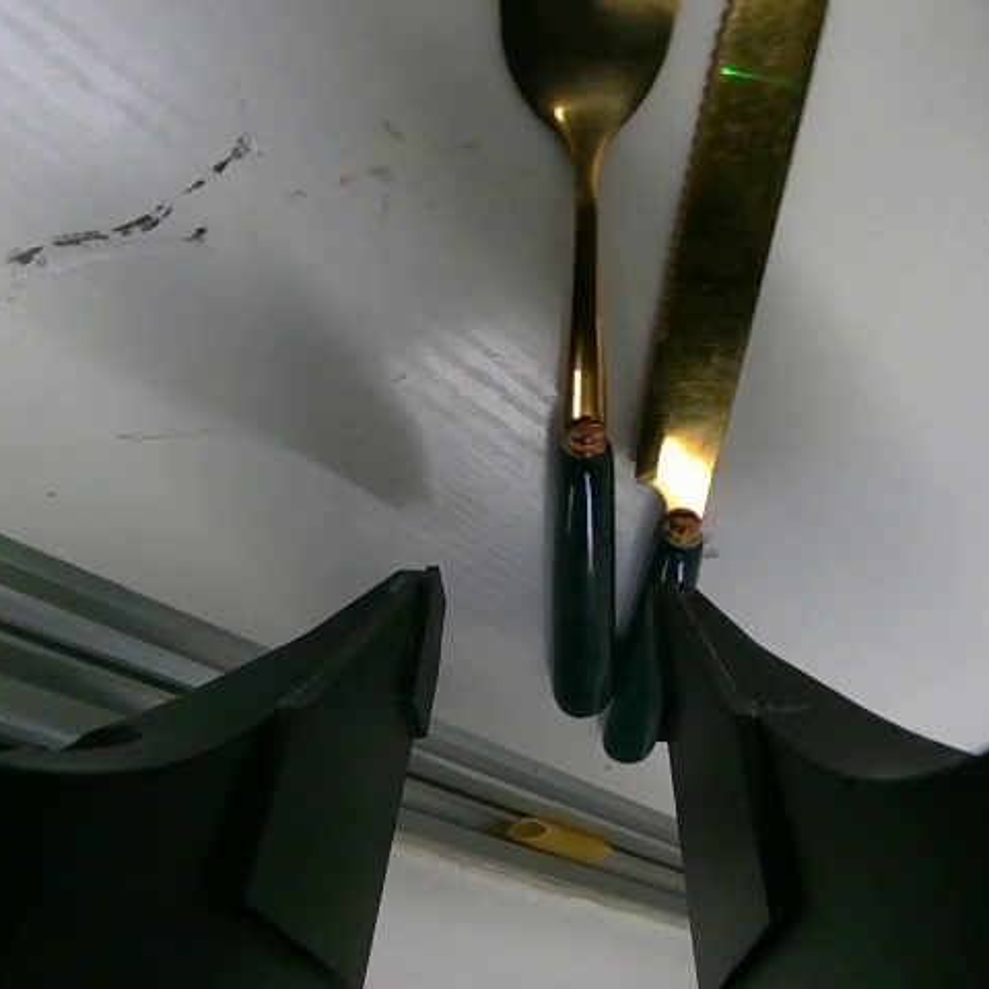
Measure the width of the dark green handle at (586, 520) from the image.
Around 0.5 inches

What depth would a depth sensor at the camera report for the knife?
Around 4.5 inches

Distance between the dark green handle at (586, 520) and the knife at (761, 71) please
Around 3.2 inches

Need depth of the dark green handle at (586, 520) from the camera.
Around 6.1 inches

